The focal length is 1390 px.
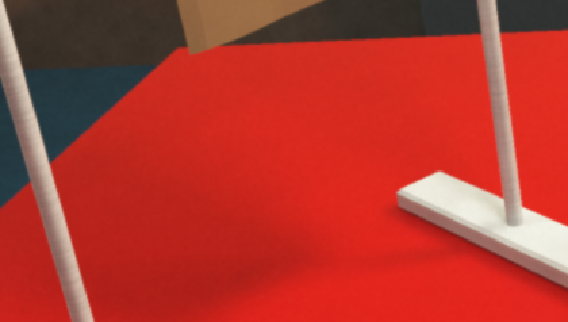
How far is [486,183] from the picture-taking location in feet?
2.450

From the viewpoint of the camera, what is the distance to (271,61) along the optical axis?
3.234 feet

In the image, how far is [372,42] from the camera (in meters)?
0.983

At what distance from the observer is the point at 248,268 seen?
71.0cm

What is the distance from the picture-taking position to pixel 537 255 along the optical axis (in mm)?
643

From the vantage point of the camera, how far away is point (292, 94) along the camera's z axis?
36.25 inches

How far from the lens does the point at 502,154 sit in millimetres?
656

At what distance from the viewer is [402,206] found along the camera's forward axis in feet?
2.408
